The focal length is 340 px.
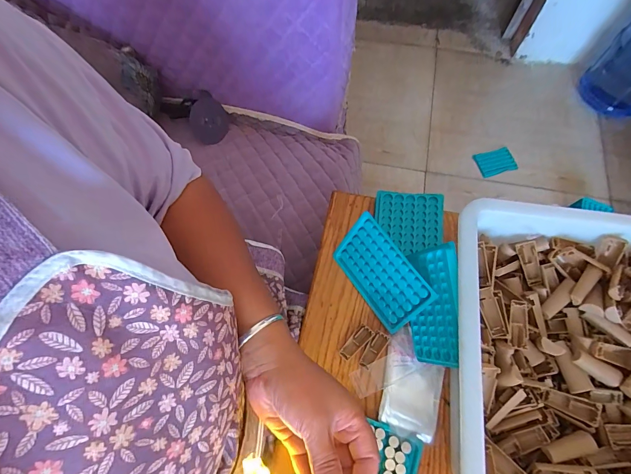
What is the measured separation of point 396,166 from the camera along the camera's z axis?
45.55 inches

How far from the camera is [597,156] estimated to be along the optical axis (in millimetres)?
1093

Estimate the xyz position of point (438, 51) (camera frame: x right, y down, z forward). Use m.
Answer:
(0.479, -0.720, 1.306)

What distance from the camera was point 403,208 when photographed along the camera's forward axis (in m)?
0.47

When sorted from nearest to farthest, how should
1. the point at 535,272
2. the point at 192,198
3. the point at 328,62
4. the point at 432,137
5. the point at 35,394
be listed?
the point at 35,394
the point at 192,198
the point at 535,272
the point at 328,62
the point at 432,137

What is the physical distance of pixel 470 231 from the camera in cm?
35.7

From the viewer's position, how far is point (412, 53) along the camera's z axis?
130.1 cm

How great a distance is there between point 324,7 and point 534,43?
111.4 centimetres

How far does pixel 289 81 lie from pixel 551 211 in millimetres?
461

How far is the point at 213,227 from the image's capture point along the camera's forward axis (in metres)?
0.34

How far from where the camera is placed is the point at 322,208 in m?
0.61

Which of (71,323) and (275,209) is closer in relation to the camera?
(71,323)

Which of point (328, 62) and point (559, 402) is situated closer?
point (559, 402)

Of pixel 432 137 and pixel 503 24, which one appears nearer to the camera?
pixel 432 137

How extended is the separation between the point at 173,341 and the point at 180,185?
0.18 metres

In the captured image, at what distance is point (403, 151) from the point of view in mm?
1171

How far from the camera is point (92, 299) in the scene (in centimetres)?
16.6

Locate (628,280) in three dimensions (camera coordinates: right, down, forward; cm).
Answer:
(34.0, 4.7, 36.4)

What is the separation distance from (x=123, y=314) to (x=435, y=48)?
148.2cm

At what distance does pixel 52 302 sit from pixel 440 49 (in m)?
1.51

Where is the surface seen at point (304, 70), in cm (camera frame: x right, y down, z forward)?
(-1.9, -28.6, 57.7)

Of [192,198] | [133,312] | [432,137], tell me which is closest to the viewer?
[133,312]

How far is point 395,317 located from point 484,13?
1427 millimetres
